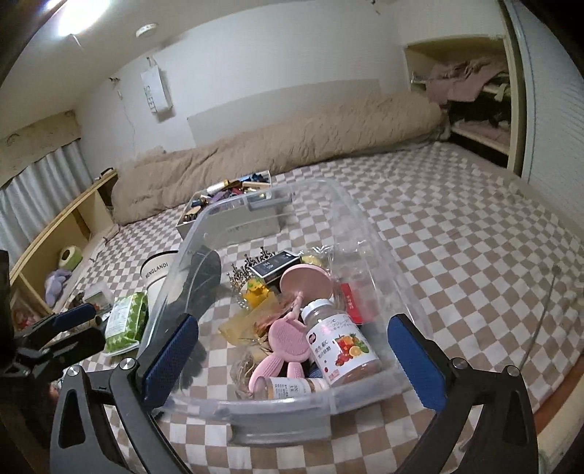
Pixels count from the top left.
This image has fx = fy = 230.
Where along the depth axis is the bottle at (339, 346), counting from the camera (centimetres)? Leave out the unit.
=> 22.2
So is point (464, 272) further from the camera than 20 cm, would you say?
=> Yes.
Which has the larger distance to the camera, point (300, 296) or the pink comb at (283, 337)?
=> point (300, 296)
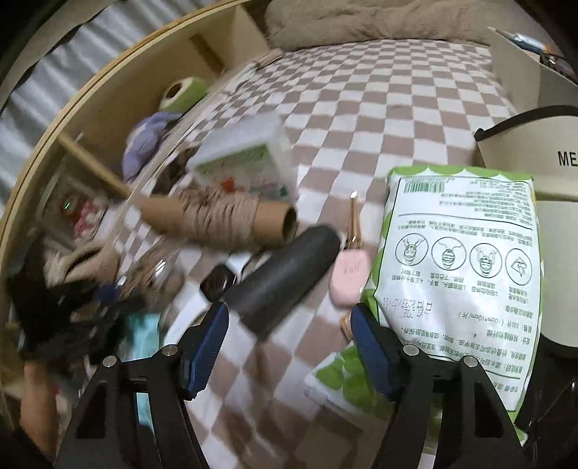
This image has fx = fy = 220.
Where along the depth axis is point (237, 241), counting from the camera (centimetres)? Leave out the unit.
=> 20.6
So is point (400, 373) further from the camera than 9 cm, would you say?
=> No.
Which has the larger distance to the camera, the green-white packet at (459, 274) or the black tube at (278, 277)?
=> black tube
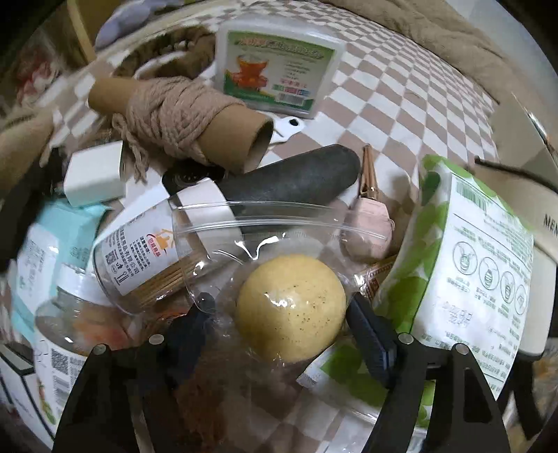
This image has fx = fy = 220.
Where along the depth axis is point (285, 413), counting from the camera (centimetres)? Leave out the unit.
=> 10.2
So is point (316, 210) further from the camera than 23 cm, would you say?
=> No.
Which has the larger distance to the camera, point (323, 199) or point (383, 129)?
=> point (383, 129)
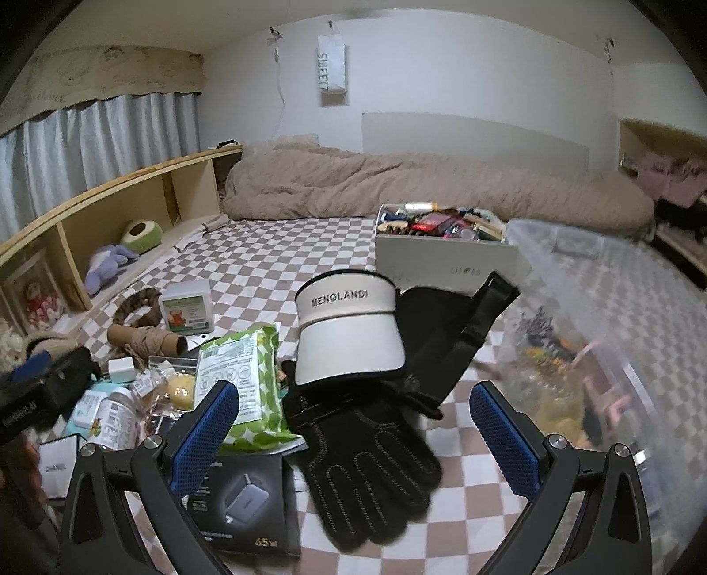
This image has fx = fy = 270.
Where along the depth axis is the black strap at (482, 327), counting from the camera (centimetres)? Leave out the unit.
=> 26.1
So is the green wipes pack at (243, 381) further from the camera than 20 cm, would you say?
=> Yes.
Which has the larger distance to the camera, the white visor at (349, 336) or the grey box at (442, 260)?
=> grey box
